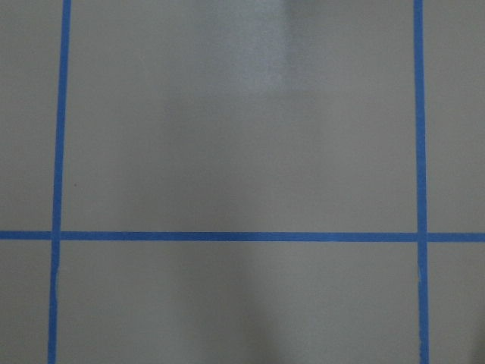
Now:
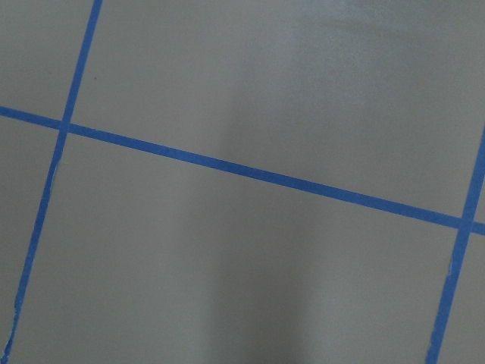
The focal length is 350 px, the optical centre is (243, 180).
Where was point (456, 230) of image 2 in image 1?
[415, 243]
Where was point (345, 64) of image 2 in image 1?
[293, 127]
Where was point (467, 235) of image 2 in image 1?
[426, 245]
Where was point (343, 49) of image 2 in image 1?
[289, 115]
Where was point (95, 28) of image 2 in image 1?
[64, 139]
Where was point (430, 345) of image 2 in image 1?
[420, 342]
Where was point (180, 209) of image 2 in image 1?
[184, 284]
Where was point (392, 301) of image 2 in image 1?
[381, 315]
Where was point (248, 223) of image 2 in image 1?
[246, 281]
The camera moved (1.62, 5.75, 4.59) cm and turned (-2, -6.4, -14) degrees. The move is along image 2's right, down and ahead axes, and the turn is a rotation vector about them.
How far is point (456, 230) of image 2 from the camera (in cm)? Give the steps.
Match in image 1: (415, 243)
Lens distortion: small
Corrected for the turn = (415, 243) rotated by (2, 6.4, 14) degrees = (444, 281)
Parallax in y = 281 - 230 = 51 px
Pixels from centre = 281 - 180 = 101 px
Depth = (focal length * move down - pixels from centre * move ahead) / parallax = (350 * 5.75 - 101 * 4.59) / 51 = (2012.5 - 463.59) / 51 = 1548.91 / 51 = 30.4 cm
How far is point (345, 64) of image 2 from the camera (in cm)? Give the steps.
Match in image 1: (293, 127)
Lens distortion: small
Corrected for the turn = (293, 127) rotated by (2, 6.4, 14) degrees = (347, 132)
Parallax in y = 132 - 64 = 68 px
Pixels from centre = 132 - 180 = -48 px
Depth = (focal length * move down - pixels from centre * move ahead) / parallax = (350 * 5.75 - (-48) * 4.59) / 68 = (2012.5 - (-220.32)) / 68 = 2232.82 / 68 = 32.8 cm
